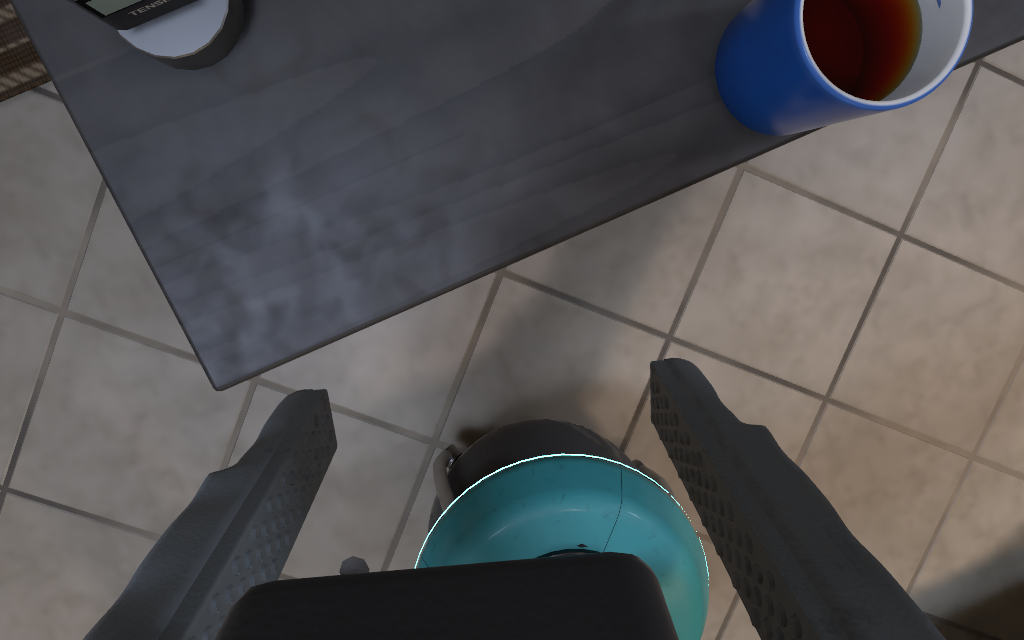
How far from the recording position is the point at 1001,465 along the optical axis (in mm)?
1203

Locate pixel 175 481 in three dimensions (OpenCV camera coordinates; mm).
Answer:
(-554, 266, 1076)

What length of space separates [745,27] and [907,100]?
0.283 ft

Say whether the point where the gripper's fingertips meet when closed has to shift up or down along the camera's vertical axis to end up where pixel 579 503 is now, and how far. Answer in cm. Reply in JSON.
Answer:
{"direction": "down", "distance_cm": 18.1}

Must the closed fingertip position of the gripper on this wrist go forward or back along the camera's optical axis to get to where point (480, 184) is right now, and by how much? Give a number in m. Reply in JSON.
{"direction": "forward", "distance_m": 0.199}

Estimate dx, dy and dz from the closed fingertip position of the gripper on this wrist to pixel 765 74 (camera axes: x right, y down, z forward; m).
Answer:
(0.126, -0.138, 0.144)

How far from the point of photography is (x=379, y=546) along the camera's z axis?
3.678ft

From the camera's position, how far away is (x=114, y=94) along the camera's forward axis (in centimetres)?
34.4

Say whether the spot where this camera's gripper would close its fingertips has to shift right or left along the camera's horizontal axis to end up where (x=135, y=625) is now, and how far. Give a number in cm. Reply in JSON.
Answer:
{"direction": "left", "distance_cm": 4.6}

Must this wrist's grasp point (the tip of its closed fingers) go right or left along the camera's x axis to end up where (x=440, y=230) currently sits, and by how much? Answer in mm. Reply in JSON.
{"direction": "left", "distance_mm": 35}

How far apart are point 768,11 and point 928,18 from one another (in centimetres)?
7.4

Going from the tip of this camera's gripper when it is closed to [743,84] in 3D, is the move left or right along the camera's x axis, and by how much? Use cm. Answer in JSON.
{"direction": "right", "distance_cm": 12.4}

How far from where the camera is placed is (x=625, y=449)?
3.726ft

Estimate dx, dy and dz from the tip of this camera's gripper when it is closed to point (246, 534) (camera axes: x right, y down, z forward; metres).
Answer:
(-0.039, 0.015, -0.057)

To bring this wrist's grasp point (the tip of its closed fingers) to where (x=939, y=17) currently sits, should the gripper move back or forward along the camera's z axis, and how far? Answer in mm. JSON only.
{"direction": "forward", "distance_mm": 127}

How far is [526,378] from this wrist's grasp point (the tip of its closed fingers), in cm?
93.9

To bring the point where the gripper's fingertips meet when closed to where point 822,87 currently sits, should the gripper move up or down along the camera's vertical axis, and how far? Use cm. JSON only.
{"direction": "up", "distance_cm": 12.1}

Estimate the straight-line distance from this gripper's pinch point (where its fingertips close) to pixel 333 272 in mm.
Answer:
225

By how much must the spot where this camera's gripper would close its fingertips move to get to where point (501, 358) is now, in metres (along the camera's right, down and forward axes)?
(-0.012, 0.043, 0.927)

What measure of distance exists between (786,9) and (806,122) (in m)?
0.063
